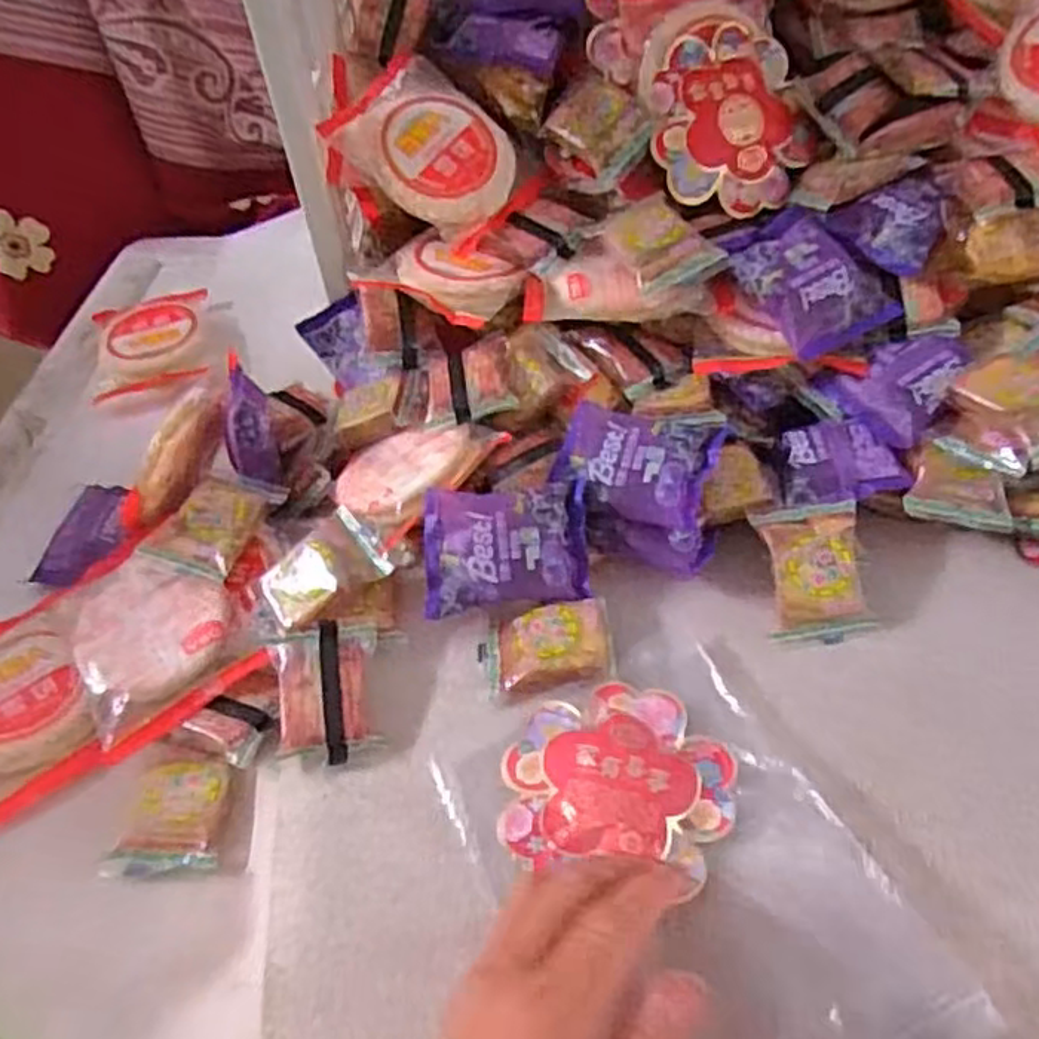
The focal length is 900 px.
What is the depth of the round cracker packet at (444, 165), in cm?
50.9
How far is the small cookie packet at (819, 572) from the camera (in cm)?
44.3
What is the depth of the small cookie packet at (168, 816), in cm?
41.5
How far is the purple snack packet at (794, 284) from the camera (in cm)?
47.8
